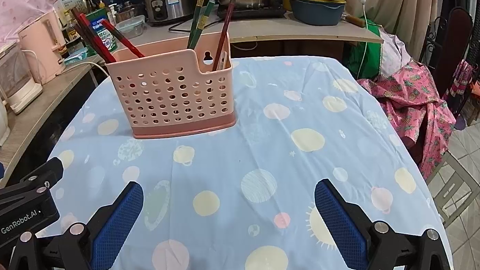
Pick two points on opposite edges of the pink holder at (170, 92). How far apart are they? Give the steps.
Physical size ≈ 15.9 cm
Opposite edges: (166, 39), (179, 136)
Size in pixels = √((179 − 166)² + (136 − 39)²) = 98 px
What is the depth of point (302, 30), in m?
0.654
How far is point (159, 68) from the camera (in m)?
0.270
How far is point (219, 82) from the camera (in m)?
0.305
